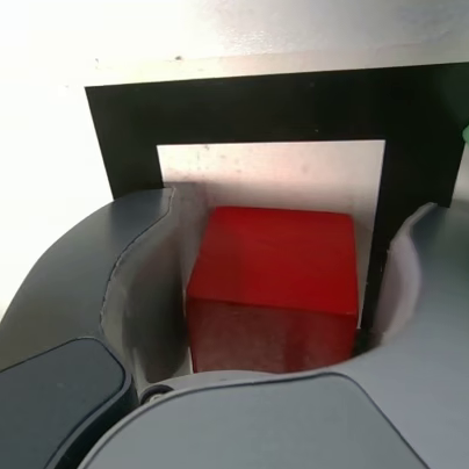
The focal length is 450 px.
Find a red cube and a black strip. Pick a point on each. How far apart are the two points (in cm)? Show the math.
Red cube: at (272, 307), depth ≈ 10.6 cm
Black strip: at (413, 107), depth ≈ 10.8 cm
Offset across the image ≈ 5.9 cm
Depth offset = 10.8 − 10.6 = 0.2 cm
Total distance = √(offset across the image² + depth offset²) = √(5.9² + 0.2²) = 5.9 cm
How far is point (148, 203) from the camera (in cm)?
11.6
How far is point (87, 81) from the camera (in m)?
0.125
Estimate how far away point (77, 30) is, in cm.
11.7
